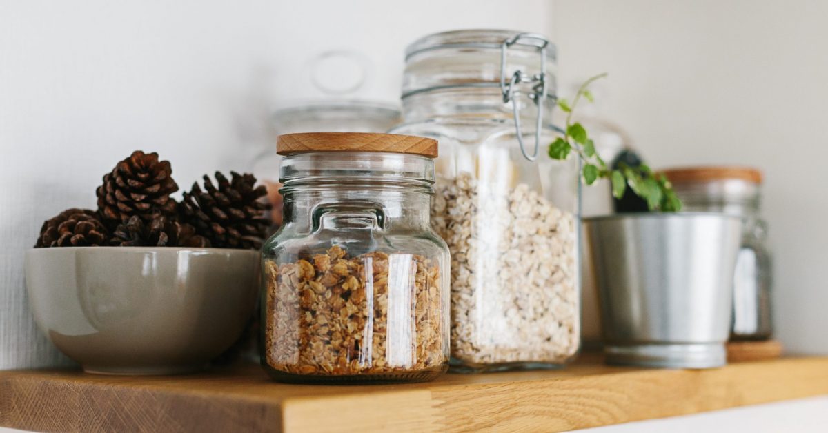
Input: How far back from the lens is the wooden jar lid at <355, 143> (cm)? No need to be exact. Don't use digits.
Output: Seventy-two centimetres.
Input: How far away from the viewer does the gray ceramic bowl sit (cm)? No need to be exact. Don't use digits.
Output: Seventy-four centimetres.
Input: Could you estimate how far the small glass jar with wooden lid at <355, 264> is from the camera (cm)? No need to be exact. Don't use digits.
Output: Seventy centimetres.
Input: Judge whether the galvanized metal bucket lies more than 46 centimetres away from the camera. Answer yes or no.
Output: Yes.
